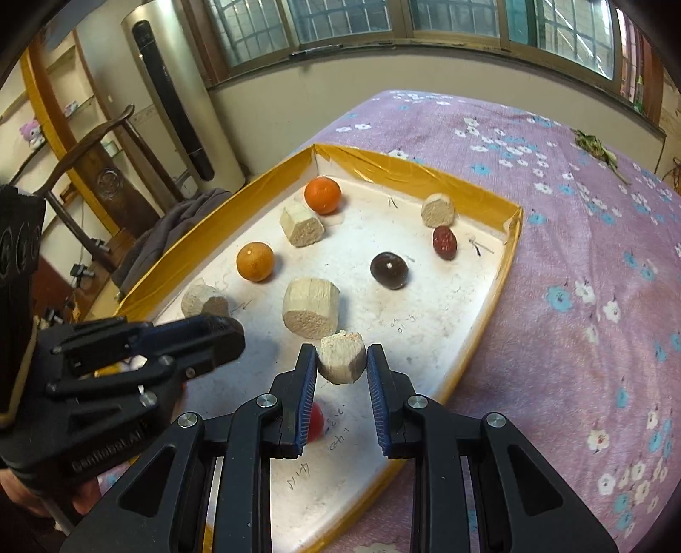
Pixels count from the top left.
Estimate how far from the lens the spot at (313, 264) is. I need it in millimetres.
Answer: The depth is 211 mm.
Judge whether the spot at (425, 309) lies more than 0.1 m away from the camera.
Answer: yes
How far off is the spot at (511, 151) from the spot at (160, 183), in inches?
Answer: approx 76 in
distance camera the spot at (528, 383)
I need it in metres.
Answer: Estimated at 0.13 m.
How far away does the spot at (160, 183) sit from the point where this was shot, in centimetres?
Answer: Its depth is about 140 cm.
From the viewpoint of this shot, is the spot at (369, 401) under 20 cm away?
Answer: yes
